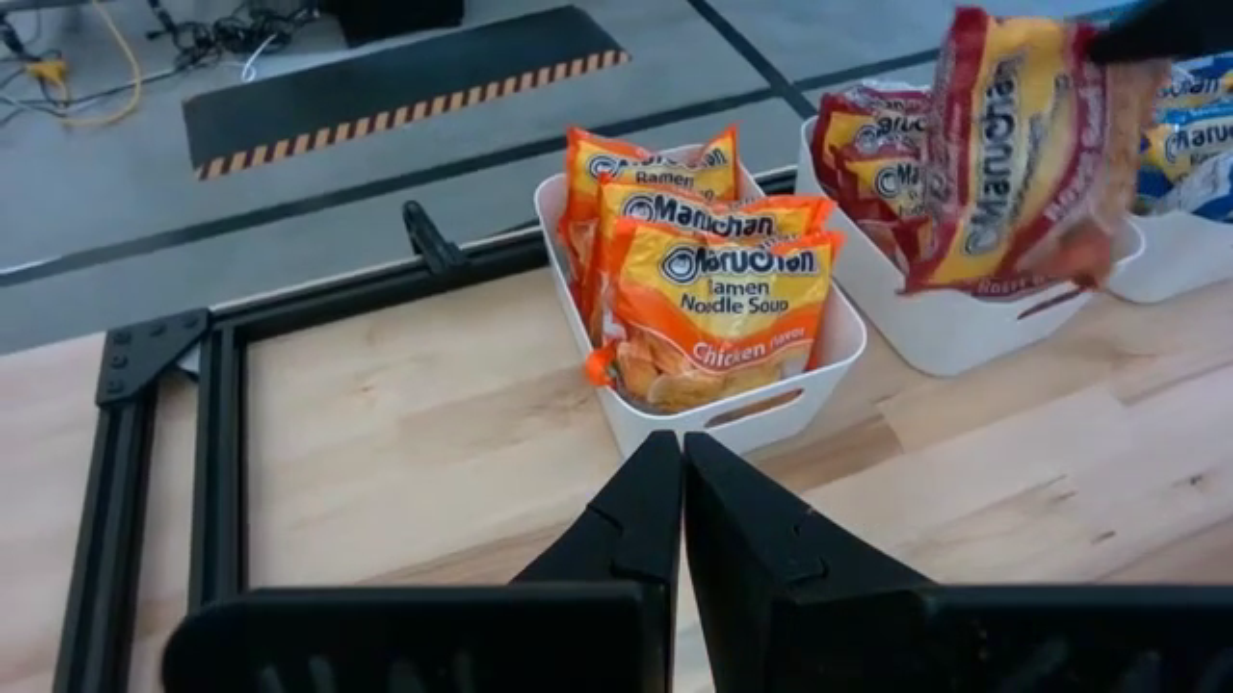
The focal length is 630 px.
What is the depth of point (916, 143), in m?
0.411
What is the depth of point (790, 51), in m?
2.024
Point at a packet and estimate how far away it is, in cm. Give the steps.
Position in the image: (713, 301)
Edge pixels: (607, 312), (820, 327)
Size in pixels = √((820 − 607)² + (327 − 312)²) = 214 px
Physical size ≈ 11.9 cm
Distance = focal length × physical size / size in pixels = 630 × 11.9 / 214 = 35.0 cm
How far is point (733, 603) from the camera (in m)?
0.074
